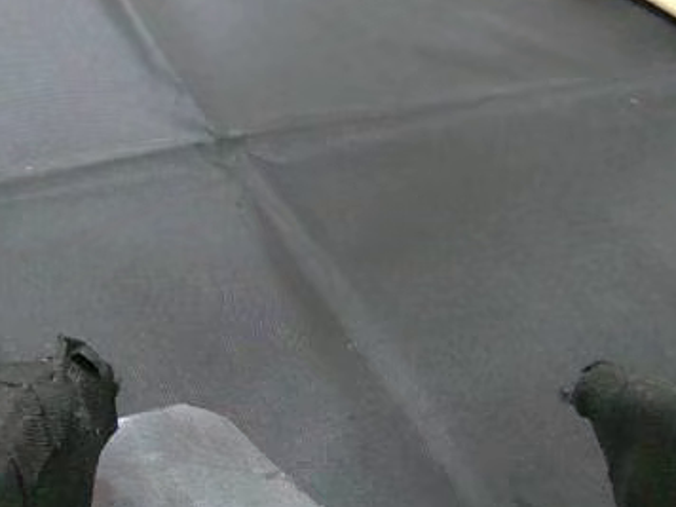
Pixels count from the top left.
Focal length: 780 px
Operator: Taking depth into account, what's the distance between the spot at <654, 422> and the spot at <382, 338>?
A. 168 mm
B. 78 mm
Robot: B. 78 mm
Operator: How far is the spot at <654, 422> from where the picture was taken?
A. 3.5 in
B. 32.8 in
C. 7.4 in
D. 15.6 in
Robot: A. 3.5 in
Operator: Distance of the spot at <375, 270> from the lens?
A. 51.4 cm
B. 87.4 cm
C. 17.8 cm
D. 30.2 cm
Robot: C. 17.8 cm
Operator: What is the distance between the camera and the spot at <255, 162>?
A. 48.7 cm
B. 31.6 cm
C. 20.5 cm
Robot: C. 20.5 cm
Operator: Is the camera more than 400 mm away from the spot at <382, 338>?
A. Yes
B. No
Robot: B. No
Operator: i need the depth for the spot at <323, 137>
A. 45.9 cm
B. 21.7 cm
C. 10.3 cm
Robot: B. 21.7 cm
